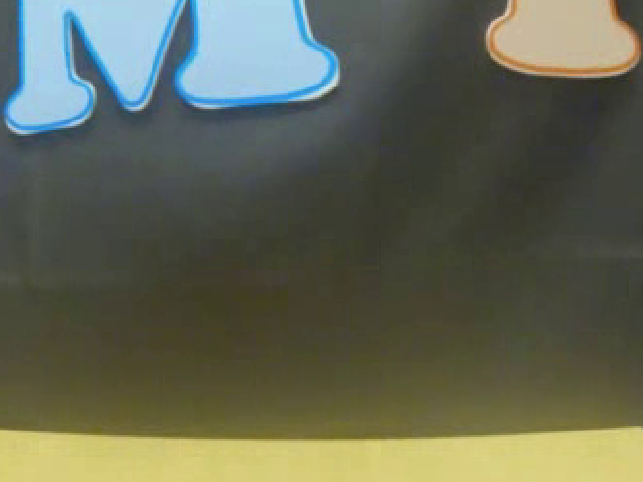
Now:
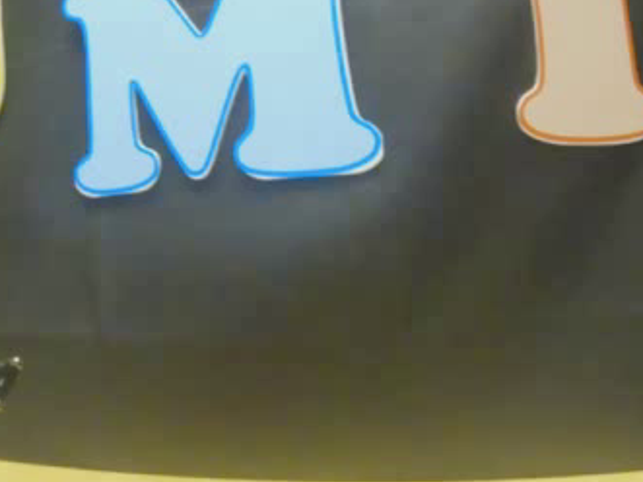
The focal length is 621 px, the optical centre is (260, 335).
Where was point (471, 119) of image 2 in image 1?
[435, 46]
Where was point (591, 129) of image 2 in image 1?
[565, 60]
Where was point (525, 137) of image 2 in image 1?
[495, 65]
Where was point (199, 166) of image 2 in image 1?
[137, 96]
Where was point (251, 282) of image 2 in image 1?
[194, 223]
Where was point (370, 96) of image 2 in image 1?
[324, 19]
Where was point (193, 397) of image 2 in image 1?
[133, 350]
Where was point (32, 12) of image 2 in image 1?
out of view
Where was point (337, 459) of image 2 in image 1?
[289, 415]
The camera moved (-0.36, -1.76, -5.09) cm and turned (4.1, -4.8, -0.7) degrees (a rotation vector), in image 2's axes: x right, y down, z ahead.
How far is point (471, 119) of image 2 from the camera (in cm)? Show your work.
Same point in image 1: (435, 46)
Lens distortion: too large to triangulate
Depth ≈ 50.5 cm
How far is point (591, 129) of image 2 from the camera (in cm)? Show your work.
Same point in image 1: (565, 60)
Lens distortion: too large to triangulate
Depth ≈ 47.5 cm
